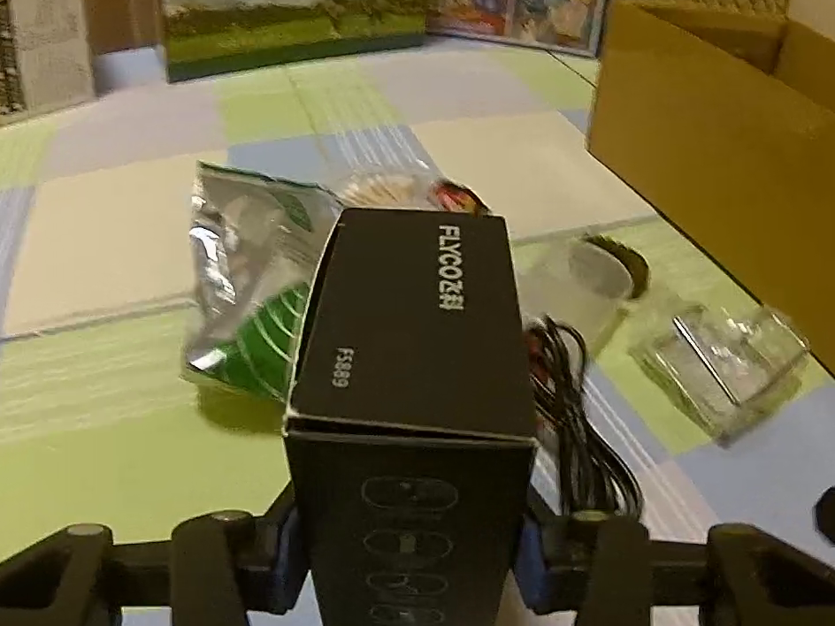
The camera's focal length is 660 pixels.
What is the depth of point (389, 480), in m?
0.109
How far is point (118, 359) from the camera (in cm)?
30.3
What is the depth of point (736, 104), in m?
0.342
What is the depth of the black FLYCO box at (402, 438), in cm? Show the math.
Real size ≈ 4.0 cm
Endpoints: (284, 438), (533, 438)
Apparent size = 533 - 284 = 249 px
Depth = focal length × real size / apparent size = 660 × 4.0 / 249 = 10.6 cm
